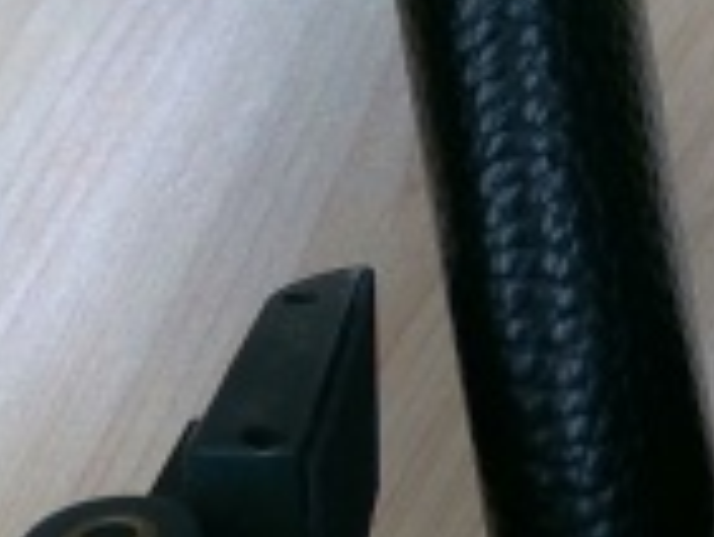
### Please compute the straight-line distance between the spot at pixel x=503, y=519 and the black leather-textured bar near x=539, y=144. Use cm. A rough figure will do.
approx. 3 cm

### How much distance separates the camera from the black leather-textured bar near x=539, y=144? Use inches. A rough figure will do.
approx. 3 in

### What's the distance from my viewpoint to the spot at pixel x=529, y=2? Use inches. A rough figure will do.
approx. 3 in

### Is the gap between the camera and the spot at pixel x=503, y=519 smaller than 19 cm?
yes

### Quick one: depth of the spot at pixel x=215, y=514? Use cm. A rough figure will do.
approx. 8 cm

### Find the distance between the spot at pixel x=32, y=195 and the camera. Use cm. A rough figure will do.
approx. 20 cm

